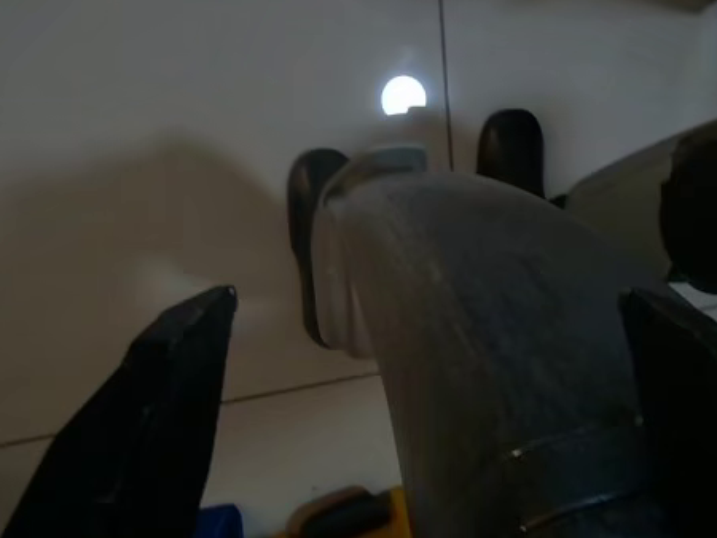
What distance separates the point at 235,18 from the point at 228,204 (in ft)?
0.524

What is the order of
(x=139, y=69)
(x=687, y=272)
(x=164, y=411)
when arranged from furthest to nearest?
1. (x=139, y=69)
2. (x=687, y=272)
3. (x=164, y=411)

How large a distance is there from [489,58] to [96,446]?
0.574m

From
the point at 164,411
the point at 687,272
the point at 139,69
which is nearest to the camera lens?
the point at 164,411

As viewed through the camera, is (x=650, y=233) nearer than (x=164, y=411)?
No

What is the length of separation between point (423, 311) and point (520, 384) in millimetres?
37

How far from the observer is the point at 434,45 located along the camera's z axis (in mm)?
575

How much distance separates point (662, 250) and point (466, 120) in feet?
1.033

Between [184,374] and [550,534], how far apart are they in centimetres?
5.7

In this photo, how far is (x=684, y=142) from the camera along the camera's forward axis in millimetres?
314

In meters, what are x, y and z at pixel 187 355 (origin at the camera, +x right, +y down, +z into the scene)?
(-0.023, 0.012, 0.090)

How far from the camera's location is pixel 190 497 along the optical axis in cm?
9.0

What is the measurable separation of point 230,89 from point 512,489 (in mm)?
513

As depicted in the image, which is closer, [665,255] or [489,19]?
[665,255]

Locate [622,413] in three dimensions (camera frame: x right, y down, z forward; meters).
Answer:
(0.045, 0.024, 0.109)

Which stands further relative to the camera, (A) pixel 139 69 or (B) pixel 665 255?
(A) pixel 139 69

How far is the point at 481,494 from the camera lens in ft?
0.346

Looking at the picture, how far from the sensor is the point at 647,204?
33.6 centimetres

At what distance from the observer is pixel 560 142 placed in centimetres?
62.2

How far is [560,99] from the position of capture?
0.607m

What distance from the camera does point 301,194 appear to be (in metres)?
0.583

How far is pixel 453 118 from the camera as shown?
60.4 cm

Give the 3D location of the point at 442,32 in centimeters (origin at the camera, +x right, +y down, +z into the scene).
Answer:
(7.6, -21.5, 57.6)
